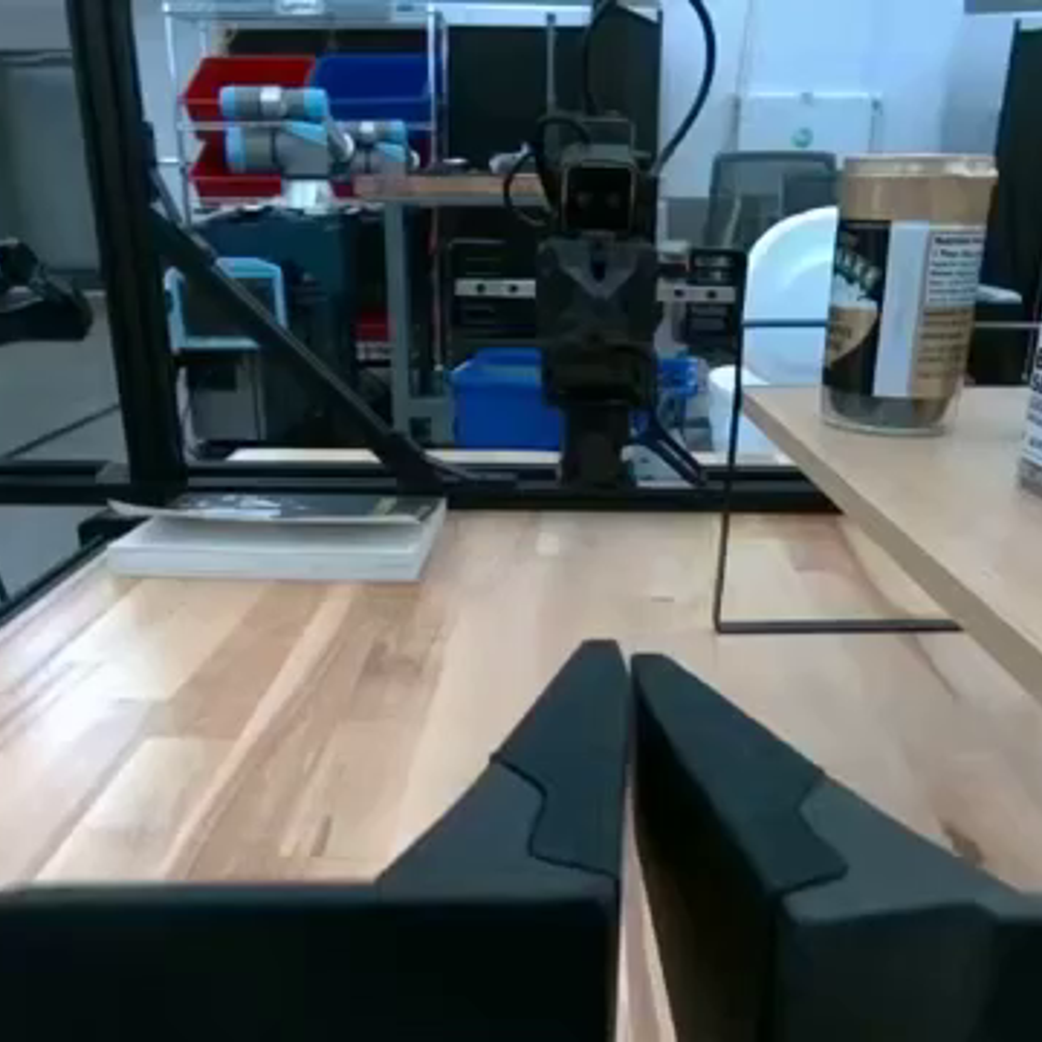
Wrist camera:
Is the tan-lidded jar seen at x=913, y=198 too wide for the fingers, given they open to 0.026 meters?
=> Yes
Which side of the image should the tan-lidded jar move toward to become horizontally centred?
=> Left
